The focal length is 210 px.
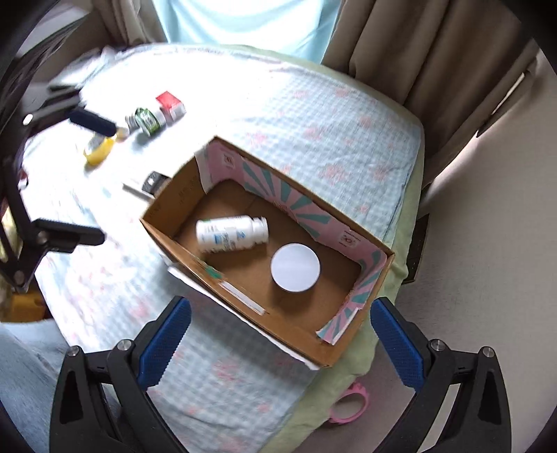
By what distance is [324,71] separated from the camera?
513 millimetres

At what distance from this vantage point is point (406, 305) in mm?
498

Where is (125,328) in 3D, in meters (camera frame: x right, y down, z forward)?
(-0.279, 0.164, 0.286)

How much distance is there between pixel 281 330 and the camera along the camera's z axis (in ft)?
0.798

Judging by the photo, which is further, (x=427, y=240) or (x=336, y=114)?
(x=427, y=240)

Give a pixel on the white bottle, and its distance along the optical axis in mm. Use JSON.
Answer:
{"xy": [232, 233], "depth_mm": 305}

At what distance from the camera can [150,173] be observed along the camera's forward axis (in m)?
0.369

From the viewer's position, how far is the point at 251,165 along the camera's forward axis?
29.4 cm

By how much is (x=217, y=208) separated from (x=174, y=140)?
0.225 metres

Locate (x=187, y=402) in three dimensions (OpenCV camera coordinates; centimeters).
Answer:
(-15.5, 27.8, 25.5)

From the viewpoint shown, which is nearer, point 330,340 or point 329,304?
point 330,340

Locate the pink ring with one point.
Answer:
(350,406)

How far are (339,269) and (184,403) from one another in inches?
13.99

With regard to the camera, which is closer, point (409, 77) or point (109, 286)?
point (109, 286)

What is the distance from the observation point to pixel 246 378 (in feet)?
0.923

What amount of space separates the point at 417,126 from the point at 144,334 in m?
0.720

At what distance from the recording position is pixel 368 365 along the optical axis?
0.309 m

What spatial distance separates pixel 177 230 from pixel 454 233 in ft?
2.110

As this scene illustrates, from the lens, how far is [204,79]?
484 millimetres
